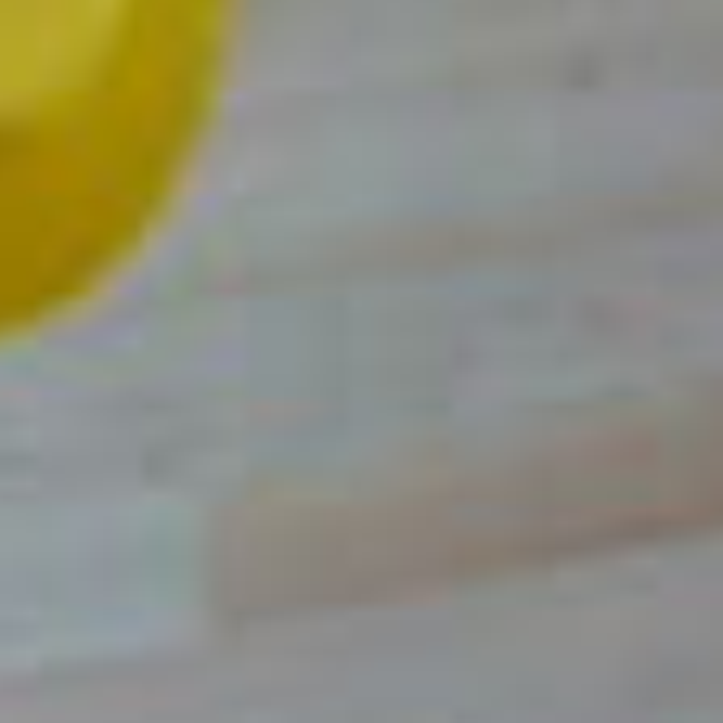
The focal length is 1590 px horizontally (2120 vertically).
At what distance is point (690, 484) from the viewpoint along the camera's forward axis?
1.495ft

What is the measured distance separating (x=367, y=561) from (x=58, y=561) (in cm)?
8.4

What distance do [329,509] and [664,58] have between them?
0.400 ft

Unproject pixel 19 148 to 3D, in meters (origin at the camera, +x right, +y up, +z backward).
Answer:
(-0.077, 0.036, -0.356)

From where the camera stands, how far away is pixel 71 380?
393 millimetres

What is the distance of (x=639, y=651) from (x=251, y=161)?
0.551ft

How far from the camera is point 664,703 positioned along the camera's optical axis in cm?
48.1

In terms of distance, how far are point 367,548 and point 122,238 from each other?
12.2 cm

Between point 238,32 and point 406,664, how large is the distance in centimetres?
14.7

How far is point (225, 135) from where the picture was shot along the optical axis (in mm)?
384

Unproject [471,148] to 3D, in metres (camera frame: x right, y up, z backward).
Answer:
(0.027, 0.040, -0.403)

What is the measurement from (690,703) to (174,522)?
6.63 inches

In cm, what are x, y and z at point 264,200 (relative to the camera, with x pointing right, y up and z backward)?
(-2.4, 3.0, -39.2)

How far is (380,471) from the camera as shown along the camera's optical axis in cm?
42.5

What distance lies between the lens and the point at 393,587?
438 mm

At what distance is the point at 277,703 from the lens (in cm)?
44.1

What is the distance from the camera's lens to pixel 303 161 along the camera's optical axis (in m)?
0.392

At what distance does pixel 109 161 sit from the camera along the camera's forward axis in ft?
1.146
